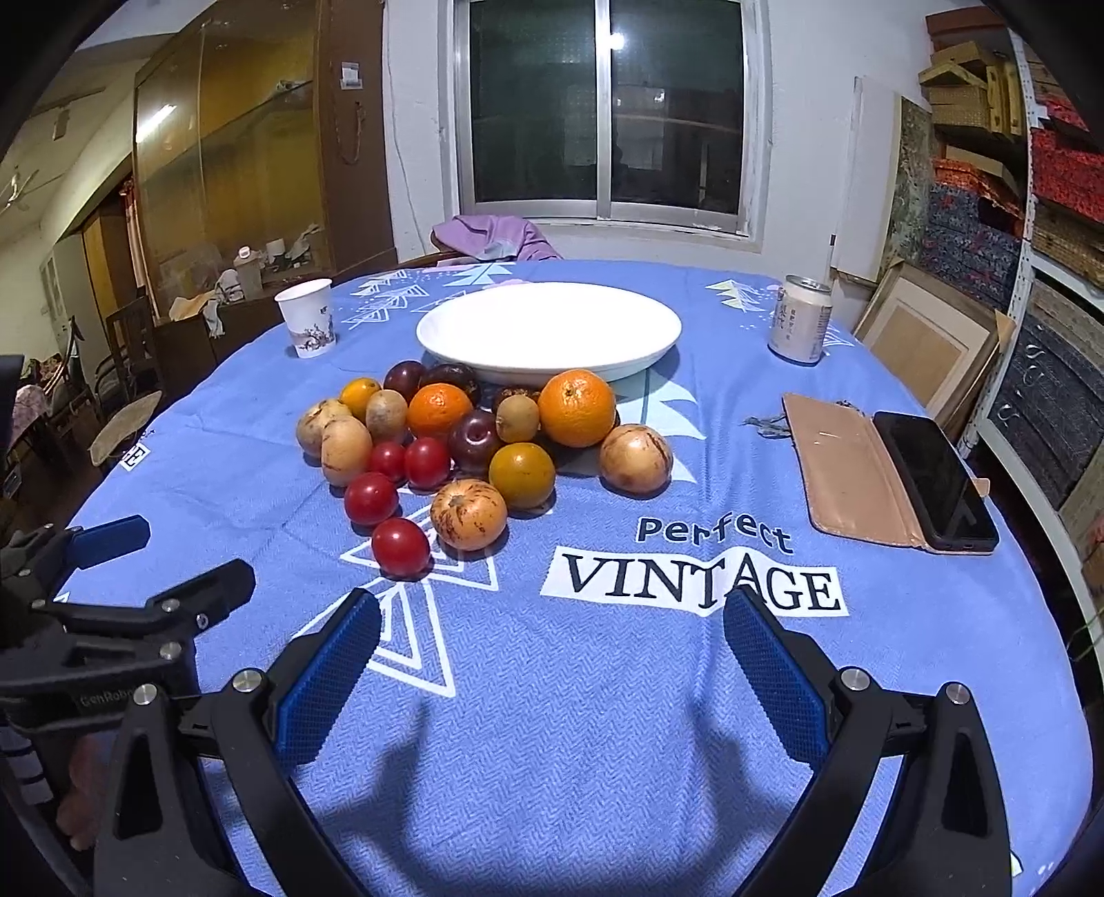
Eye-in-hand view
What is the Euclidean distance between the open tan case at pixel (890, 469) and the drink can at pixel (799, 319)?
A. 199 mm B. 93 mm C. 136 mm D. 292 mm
A. 199 mm

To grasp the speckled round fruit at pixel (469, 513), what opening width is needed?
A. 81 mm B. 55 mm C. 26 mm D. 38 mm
D. 38 mm

